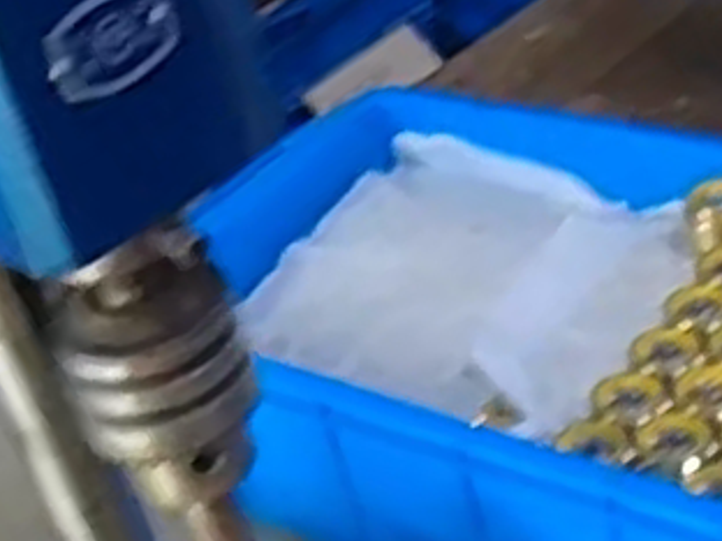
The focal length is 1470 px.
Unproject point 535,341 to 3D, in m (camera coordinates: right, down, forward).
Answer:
(0.077, 0.031, 0.646)

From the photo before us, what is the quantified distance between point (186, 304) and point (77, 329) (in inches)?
1.15

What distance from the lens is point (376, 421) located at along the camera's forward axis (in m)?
0.598

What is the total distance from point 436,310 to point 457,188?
0.402 feet

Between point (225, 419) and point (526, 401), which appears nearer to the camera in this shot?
point (225, 419)

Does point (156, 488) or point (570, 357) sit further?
point (570, 357)

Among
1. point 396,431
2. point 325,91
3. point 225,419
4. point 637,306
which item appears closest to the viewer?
point 225,419

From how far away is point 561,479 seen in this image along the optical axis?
0.539 m

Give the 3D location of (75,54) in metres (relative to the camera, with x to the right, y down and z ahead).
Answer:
(-0.061, -0.046, 0.326)

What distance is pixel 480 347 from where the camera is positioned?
25.62 inches

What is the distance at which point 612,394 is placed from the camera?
0.578 m

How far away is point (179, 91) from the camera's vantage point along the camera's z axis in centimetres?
34.8

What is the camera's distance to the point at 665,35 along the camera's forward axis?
1.087 meters

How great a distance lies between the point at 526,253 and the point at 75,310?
1.083 feet

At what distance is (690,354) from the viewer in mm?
597

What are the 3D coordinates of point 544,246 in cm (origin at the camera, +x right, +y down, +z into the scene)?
(8.8, -1.2, 69.7)

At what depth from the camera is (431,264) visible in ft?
2.280

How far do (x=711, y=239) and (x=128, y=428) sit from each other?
35.7 cm

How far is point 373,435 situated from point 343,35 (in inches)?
53.88

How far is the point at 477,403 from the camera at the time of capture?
0.633 meters

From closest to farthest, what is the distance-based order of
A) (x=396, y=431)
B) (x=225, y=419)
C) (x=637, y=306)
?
(x=225, y=419)
(x=396, y=431)
(x=637, y=306)

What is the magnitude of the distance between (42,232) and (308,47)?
5.306ft

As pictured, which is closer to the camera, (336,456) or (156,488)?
(156,488)
